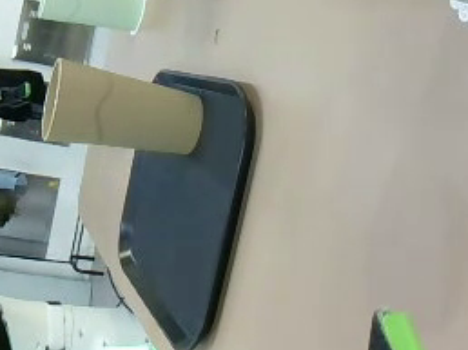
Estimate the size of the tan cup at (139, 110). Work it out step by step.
Physical size ≈ 16.3 cm
Endpoints: (47, 99), (202, 118)
Size in pixels = √((202 - 47)² + (118 - 99)²) = 156 px
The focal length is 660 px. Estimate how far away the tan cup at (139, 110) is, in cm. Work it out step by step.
Distance from the camera = focal length × physical size / size in pixels = 660 × 16.3 / 156 = 69.0 cm
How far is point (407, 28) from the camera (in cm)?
38.8
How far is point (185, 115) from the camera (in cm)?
68.4
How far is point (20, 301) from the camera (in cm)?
109.7
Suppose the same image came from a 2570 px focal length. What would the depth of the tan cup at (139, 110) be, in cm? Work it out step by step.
Distance from the camera = focal length × physical size / size in pixels = 2570 × 16.3 / 156 = 268.5 cm
